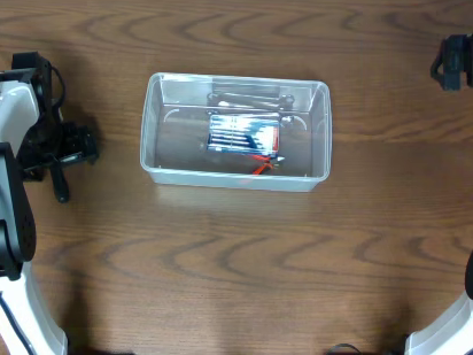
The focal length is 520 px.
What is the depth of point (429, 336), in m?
0.642
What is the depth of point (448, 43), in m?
0.656
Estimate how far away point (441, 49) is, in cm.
67.9
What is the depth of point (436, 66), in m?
0.714
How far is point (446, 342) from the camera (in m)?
0.594
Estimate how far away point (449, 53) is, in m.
0.656
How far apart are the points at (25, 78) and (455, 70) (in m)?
0.549
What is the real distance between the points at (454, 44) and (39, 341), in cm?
62.7
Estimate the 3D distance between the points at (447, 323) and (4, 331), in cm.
50.9
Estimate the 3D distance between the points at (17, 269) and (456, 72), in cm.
57.0
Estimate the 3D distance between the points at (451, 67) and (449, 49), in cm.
2.2
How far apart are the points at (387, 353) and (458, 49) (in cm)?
41.1
